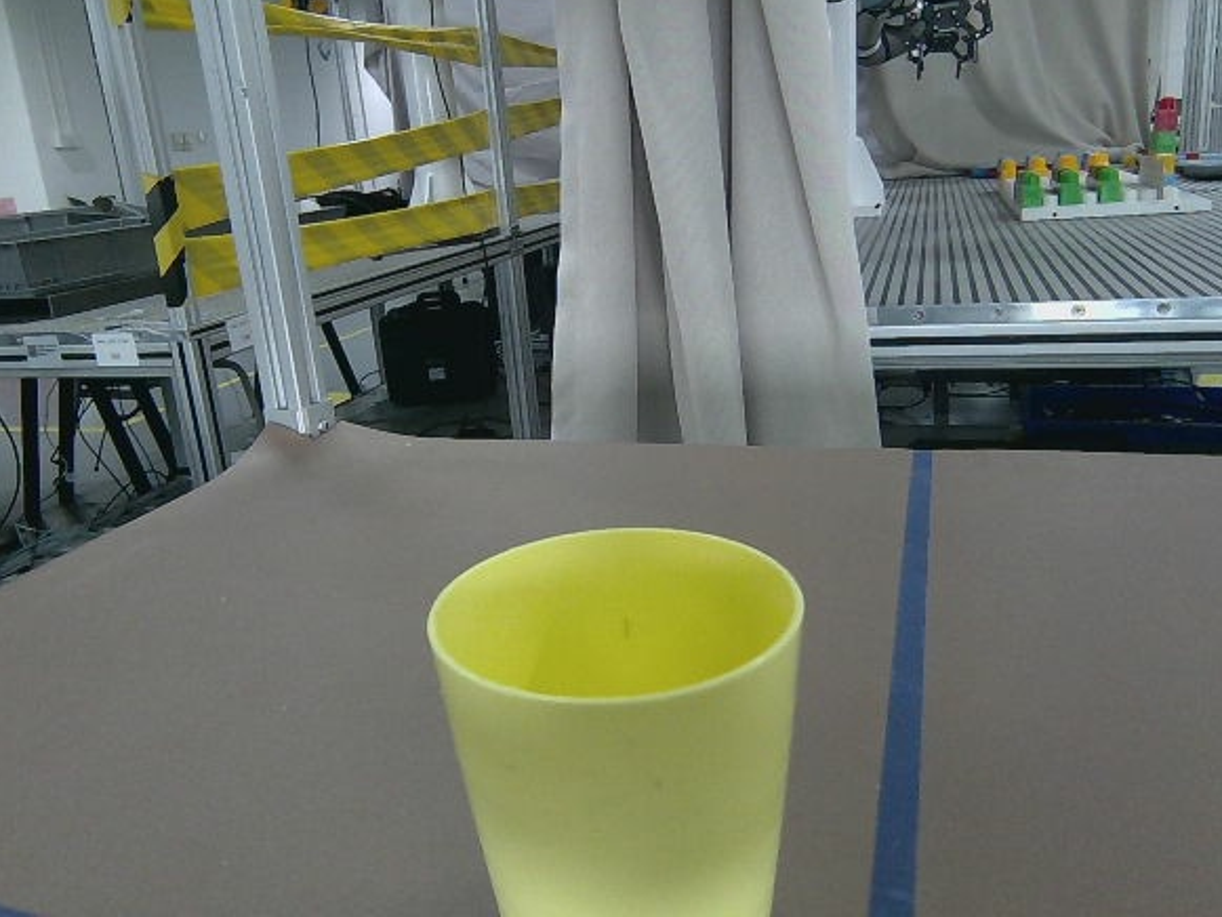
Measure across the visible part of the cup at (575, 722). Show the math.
True span ≈ 6.6 cm
Opposite edges: (451, 722), (791, 722)
Apparent span = 791 − 451 = 340 px
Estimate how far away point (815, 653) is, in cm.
34.4
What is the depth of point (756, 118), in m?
1.01
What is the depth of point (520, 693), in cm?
17.0
